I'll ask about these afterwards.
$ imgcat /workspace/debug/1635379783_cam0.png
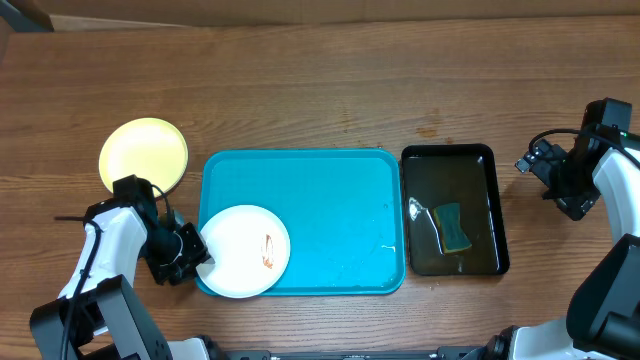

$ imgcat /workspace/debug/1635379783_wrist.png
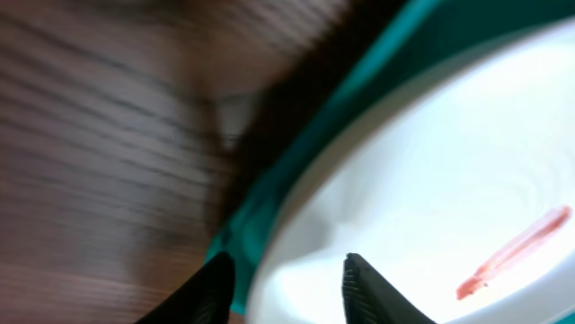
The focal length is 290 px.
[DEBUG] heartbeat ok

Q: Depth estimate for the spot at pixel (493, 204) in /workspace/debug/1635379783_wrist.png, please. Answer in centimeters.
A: About 12cm
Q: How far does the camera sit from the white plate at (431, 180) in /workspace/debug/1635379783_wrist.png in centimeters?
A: About 11cm
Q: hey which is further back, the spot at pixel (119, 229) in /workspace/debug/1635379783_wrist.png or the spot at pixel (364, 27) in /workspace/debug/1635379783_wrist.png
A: The spot at pixel (119, 229) in /workspace/debug/1635379783_wrist.png
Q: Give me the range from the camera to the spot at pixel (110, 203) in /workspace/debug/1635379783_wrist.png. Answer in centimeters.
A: About 10cm
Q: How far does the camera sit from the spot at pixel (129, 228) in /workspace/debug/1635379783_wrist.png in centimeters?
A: About 11cm
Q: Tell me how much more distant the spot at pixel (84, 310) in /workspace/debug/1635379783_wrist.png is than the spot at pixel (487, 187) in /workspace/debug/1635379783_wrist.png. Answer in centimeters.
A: About 2cm
